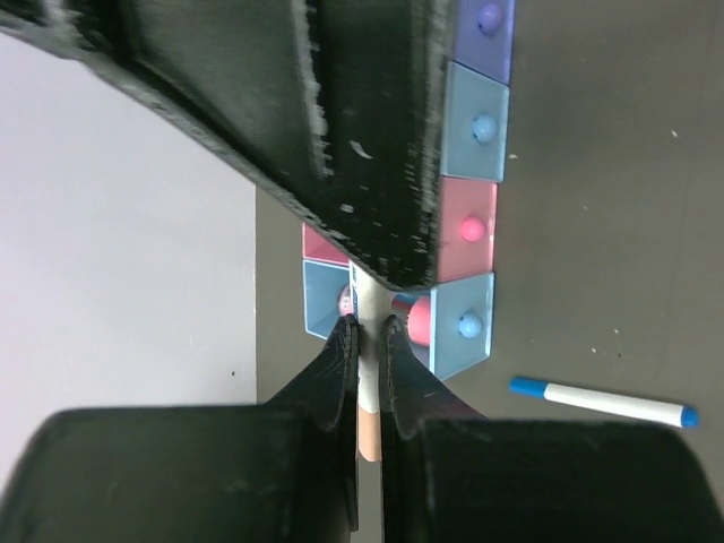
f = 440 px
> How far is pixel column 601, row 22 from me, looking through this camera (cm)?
29.1 cm
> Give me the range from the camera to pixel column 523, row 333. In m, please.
0.349 m
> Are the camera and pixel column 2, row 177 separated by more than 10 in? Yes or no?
yes
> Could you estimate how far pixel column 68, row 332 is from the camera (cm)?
50.0 cm
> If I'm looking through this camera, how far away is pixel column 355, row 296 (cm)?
13.4 cm
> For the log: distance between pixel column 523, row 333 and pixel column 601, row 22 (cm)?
22.5 cm
